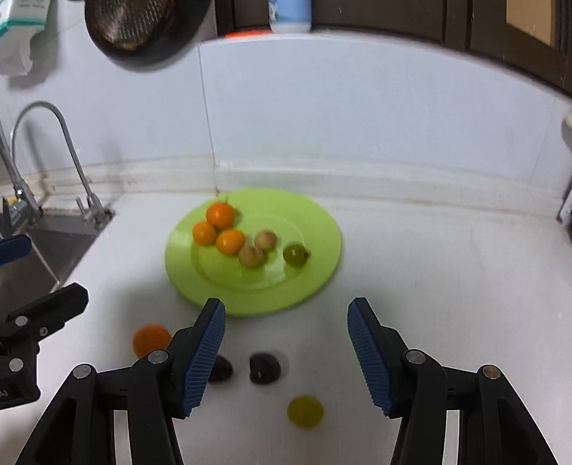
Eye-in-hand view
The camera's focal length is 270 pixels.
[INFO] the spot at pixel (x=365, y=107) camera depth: 34.3 cm
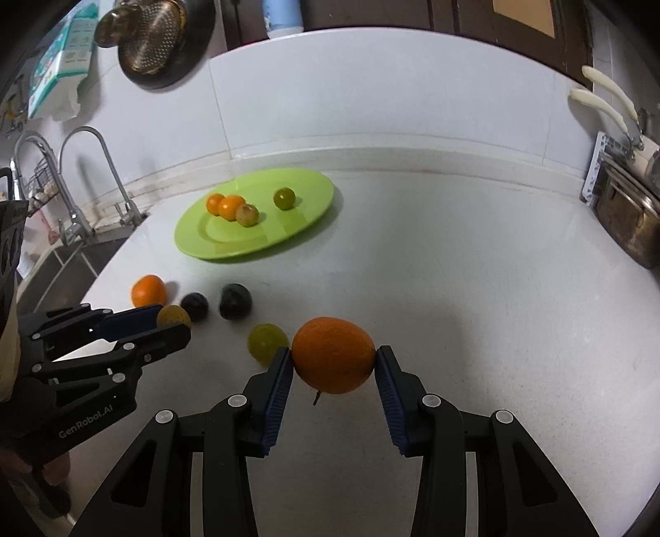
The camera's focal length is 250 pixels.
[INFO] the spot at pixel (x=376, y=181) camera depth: 35.3 cm
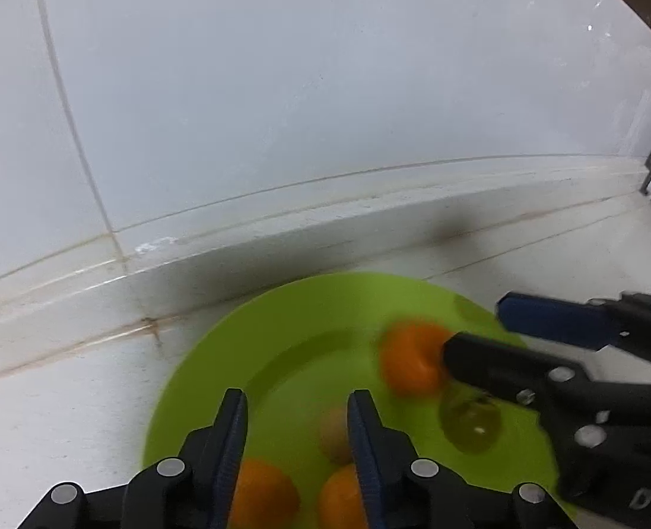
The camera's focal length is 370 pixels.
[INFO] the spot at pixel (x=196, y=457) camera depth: 7.8 cm
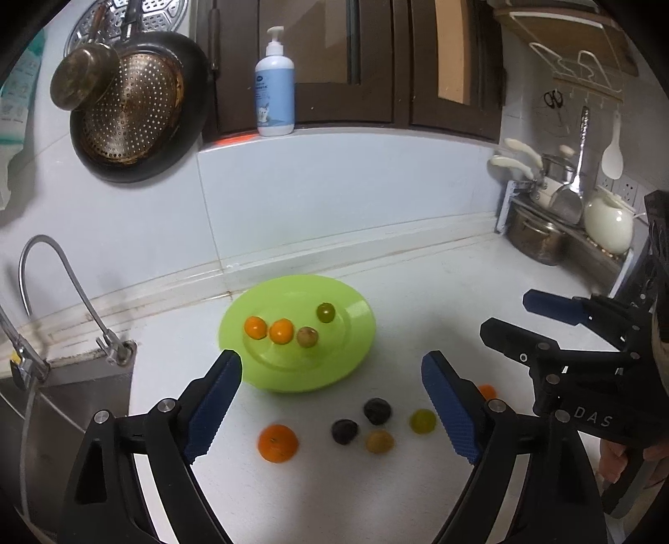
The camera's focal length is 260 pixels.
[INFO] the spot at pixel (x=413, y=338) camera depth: 34.5 cm
